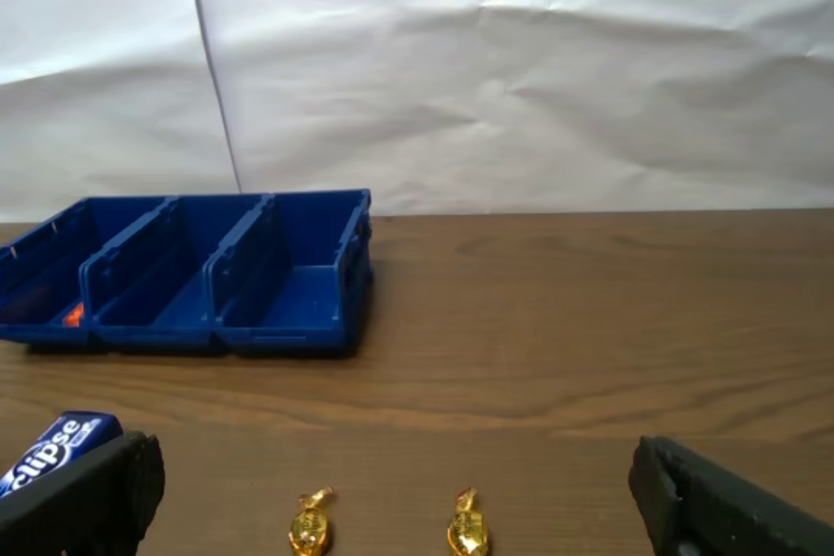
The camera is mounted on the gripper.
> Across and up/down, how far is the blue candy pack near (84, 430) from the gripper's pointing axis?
Left by 0.195 m and down by 0.149 m.
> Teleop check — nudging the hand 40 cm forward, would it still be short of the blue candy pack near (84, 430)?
No.
